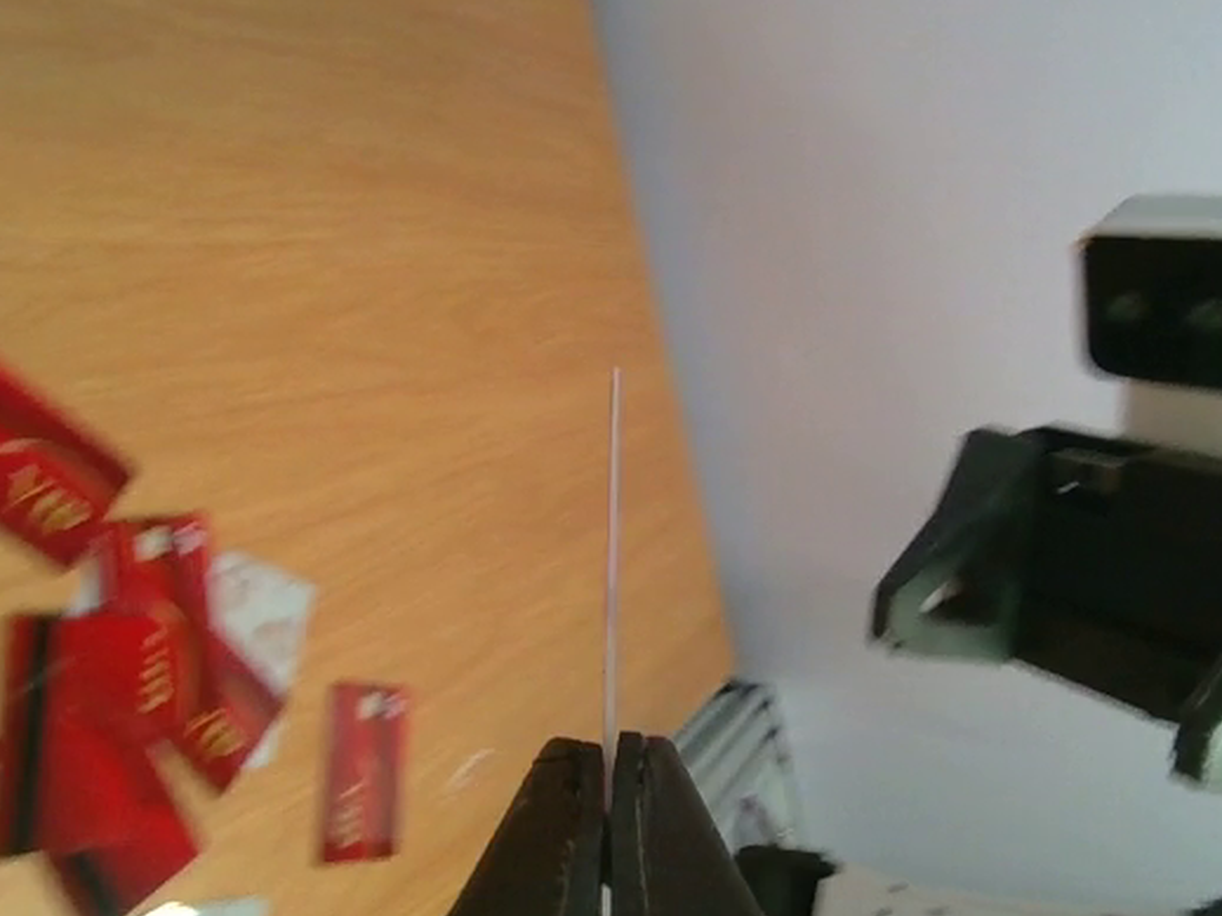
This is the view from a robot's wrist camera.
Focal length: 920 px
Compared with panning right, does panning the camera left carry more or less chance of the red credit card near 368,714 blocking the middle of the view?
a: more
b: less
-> a
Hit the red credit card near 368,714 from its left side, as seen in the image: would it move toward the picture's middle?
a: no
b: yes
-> b
